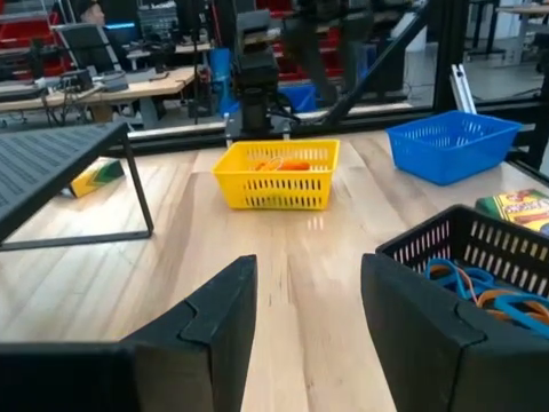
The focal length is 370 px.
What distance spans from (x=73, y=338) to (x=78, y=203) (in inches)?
11.74

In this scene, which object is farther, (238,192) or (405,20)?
(405,20)

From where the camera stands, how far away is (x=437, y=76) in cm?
68.4

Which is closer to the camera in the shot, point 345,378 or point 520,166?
point 345,378

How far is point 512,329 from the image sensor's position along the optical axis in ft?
0.206

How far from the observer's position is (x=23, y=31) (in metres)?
3.792

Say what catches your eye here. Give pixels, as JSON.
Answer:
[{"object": "yellow mesh tray", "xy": [277, 172]}]

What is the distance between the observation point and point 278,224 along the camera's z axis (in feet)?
1.449

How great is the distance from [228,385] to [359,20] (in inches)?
15.34

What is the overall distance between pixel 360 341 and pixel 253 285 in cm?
21.3

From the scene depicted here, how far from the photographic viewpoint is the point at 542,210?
1.187 ft

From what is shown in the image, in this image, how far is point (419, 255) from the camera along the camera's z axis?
12.29 inches

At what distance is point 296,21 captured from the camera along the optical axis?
37.9 centimetres

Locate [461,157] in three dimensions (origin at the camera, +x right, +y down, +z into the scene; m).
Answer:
(0.238, -0.062, 0.468)

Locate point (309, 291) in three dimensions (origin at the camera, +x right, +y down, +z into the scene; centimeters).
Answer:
(3.1, 7.7, 33.3)

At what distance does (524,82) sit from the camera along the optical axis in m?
3.577

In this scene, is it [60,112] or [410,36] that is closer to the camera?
[410,36]
